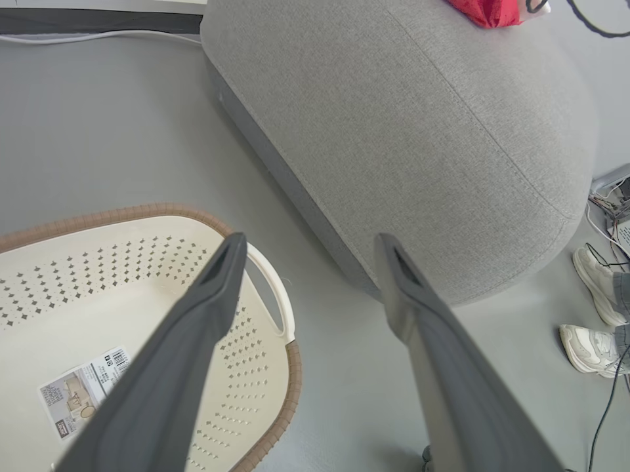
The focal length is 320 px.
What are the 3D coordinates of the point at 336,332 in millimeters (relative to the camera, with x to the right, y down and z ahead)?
(33, 146, 495)

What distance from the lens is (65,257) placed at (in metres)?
0.25

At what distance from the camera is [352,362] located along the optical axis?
485 millimetres

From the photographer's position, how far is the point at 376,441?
0.45m

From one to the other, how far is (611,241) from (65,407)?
1.84m

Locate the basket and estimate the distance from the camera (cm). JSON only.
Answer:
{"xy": [75, 225], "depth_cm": 22.9}

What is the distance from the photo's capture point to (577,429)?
2.283 feet

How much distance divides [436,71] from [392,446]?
0.48m

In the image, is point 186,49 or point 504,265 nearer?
point 504,265

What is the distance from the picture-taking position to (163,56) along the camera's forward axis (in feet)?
1.76

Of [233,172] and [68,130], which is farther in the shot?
[233,172]

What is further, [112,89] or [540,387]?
[540,387]

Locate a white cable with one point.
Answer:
(42, 42)

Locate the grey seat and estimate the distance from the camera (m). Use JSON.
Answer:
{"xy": [417, 132], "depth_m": 0.330}

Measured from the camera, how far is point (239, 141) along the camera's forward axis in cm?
54.8

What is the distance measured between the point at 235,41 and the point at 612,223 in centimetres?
172.6

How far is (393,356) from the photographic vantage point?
531 mm

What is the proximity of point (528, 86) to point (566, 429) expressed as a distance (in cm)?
71.1

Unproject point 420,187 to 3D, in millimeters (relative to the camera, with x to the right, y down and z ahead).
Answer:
(112, -51, 346)

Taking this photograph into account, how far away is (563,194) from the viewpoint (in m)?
0.33
